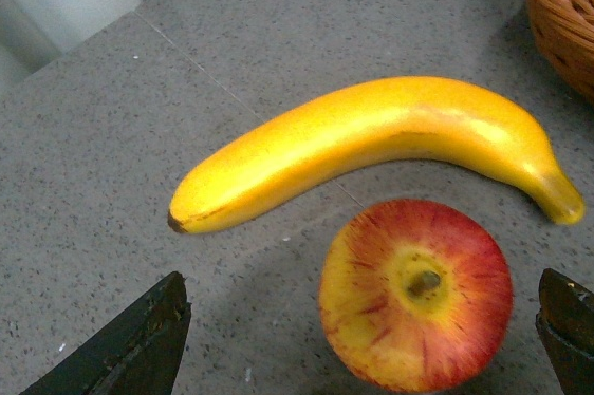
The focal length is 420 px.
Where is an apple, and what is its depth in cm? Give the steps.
Location: (415, 289)
Edge pixels: (318, 295), (512, 295)
Size in pixels = 512 - 318 = 194 px
True size: about 6.2 cm
Depth = focal length * true size / size in pixels = 420 * 6.2 / 194 = 13.4 cm
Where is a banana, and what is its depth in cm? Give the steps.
Location: (406, 117)
Edge pixels: (210, 156), (551, 148)
Size in pixels = sqrt((551 - 210)^2 + (156 - 148)^2) = 341 px
True size: about 15.8 cm
Depth = focal length * true size / size in pixels = 420 * 15.8 / 341 = 19.5 cm
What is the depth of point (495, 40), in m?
0.26
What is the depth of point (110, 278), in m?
0.22
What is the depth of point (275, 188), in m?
0.20
